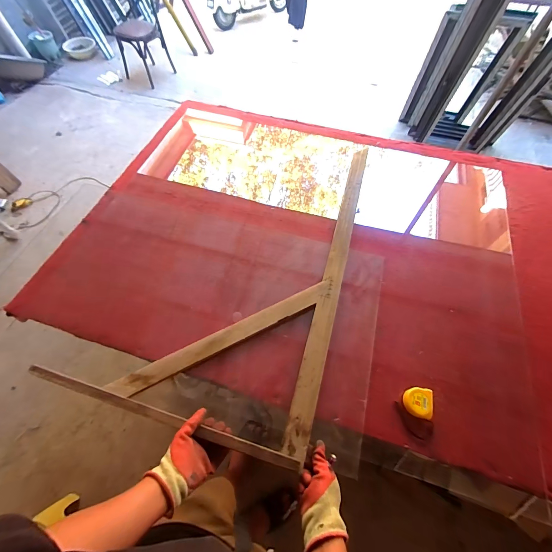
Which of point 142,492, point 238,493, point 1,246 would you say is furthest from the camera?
point 1,246

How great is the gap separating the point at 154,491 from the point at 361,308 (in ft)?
2.17

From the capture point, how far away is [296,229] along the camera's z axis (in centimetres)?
100.5

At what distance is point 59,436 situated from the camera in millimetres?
1464

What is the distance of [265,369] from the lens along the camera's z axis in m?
0.76

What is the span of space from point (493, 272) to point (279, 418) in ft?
2.83

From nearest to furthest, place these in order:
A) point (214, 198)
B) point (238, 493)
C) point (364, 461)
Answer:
point (214, 198)
point (238, 493)
point (364, 461)

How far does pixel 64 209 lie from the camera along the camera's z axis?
2.08 meters

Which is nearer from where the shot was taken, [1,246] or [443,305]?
[443,305]

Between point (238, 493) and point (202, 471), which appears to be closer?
point (202, 471)

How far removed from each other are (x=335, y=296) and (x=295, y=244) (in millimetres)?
254

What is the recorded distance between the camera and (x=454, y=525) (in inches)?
49.91

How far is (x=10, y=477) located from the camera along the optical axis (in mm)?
1374

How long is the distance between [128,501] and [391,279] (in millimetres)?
851

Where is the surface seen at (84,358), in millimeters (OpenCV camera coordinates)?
(-1198, 517, 1695)

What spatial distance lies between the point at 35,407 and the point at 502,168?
2.67 meters

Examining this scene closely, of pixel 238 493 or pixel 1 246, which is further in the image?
pixel 1 246

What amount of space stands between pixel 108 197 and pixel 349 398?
1.11 metres

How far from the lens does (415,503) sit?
1.32m

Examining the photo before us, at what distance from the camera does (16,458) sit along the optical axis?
4.602 feet

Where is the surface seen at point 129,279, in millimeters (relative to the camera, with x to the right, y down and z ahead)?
(-475, 11, 877)

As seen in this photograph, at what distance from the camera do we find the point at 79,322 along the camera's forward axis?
0.85m

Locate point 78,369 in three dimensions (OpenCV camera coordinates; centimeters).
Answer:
(-120.6, 56.9, 165.7)
